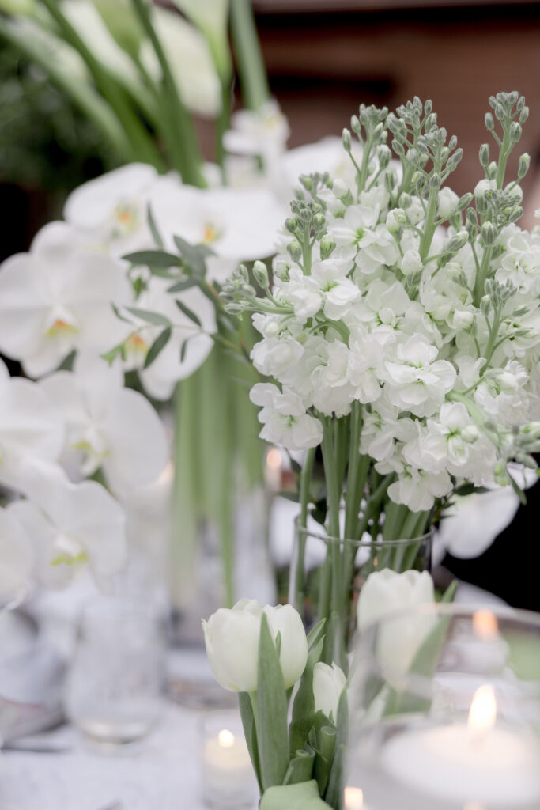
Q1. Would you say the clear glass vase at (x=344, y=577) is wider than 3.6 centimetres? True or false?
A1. True.

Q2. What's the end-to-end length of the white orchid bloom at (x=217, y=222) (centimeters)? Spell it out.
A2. Ten centimetres.

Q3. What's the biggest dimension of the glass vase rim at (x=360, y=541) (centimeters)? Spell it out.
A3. Eight centimetres.

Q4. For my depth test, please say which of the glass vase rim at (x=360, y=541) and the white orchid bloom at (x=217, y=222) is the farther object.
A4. The white orchid bloom.

